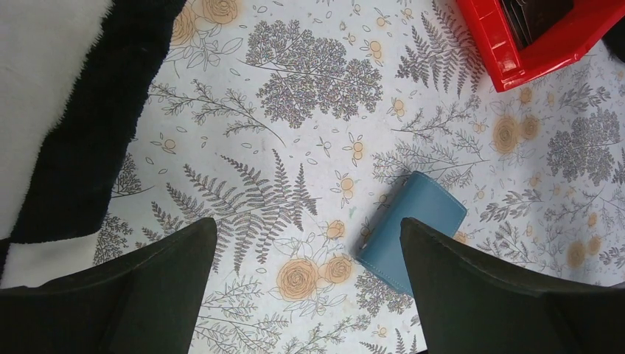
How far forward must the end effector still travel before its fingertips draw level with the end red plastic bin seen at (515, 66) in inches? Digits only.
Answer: 8
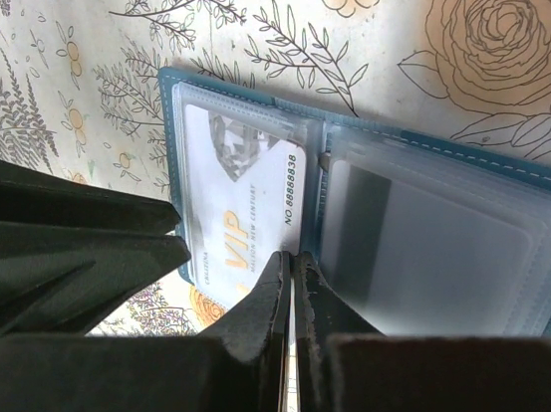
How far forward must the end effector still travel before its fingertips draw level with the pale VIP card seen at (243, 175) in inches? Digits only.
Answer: 1
